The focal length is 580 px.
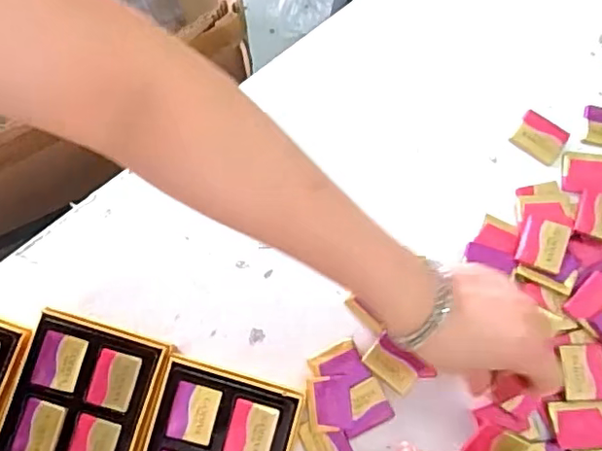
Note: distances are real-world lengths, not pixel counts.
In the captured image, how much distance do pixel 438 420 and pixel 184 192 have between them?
269mm

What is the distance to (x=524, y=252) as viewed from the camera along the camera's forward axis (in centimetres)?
46.7

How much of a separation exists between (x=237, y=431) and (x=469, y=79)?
34.6 centimetres

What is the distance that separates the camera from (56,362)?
0.420m

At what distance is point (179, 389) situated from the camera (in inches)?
16.48

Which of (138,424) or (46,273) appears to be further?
(46,273)

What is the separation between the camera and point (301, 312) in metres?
0.465

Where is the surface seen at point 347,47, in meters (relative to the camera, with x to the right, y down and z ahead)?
(0.040, -0.157, 0.516)

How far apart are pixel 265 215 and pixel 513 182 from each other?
25.2 cm

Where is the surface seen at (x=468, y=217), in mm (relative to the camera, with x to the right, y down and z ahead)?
(134, -7, 486)

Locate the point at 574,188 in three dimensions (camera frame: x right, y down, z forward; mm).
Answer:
(220, -30, 494)

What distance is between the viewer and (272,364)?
0.453 meters

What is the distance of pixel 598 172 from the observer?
0.495 metres

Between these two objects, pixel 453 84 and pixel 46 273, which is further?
pixel 453 84

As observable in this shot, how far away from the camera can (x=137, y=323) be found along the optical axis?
0.458m

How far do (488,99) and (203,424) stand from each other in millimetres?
350

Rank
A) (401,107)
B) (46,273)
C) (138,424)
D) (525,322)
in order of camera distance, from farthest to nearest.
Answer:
(401,107), (46,273), (138,424), (525,322)

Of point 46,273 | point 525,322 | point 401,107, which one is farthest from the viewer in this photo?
point 401,107

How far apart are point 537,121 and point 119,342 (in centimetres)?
38.2

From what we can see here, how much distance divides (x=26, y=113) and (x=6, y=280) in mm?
254

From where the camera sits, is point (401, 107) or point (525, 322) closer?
point (525, 322)

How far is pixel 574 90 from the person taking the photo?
51.1cm

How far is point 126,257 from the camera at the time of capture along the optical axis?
472 millimetres
